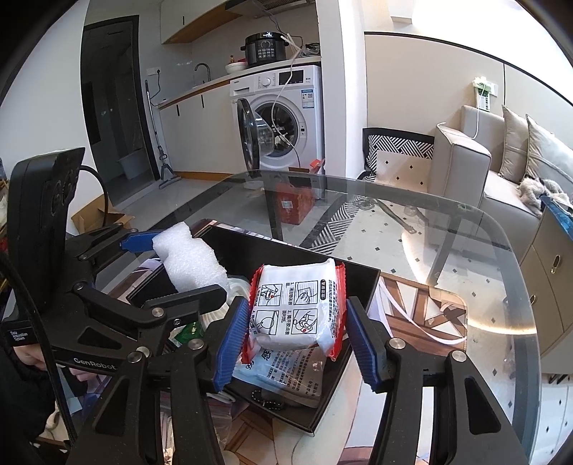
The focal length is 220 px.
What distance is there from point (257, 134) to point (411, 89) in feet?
3.672

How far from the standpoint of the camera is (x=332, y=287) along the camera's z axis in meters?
0.113

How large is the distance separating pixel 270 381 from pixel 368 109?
5.587 feet

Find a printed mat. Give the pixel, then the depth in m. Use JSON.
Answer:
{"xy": [422, 318], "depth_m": 0.190}

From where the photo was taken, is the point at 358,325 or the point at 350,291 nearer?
the point at 358,325

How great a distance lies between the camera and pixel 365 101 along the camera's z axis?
124.4 cm

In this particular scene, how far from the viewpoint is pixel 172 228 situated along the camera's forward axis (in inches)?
6.89

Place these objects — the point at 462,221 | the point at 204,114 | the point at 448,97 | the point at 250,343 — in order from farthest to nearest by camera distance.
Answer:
the point at 204,114, the point at 448,97, the point at 462,221, the point at 250,343

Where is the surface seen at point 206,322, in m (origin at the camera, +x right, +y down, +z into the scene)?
(-0.073, 0.060, 0.160)

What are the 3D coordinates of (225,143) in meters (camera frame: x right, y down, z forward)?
(-0.572, -0.827, 1.538)

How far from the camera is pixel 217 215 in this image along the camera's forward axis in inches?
16.10

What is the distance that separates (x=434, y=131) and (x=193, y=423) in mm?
1716

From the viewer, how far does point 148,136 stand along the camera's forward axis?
166.3 cm

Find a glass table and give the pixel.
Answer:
(411,222)

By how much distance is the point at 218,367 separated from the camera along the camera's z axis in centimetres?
6.4

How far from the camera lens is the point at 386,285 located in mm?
231

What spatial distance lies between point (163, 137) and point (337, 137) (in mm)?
1874

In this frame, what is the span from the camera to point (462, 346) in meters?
0.154

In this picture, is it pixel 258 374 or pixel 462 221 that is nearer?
pixel 258 374

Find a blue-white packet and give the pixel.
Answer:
(287, 368)

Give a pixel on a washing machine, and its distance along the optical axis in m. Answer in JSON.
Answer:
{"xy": [283, 118], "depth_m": 1.104}
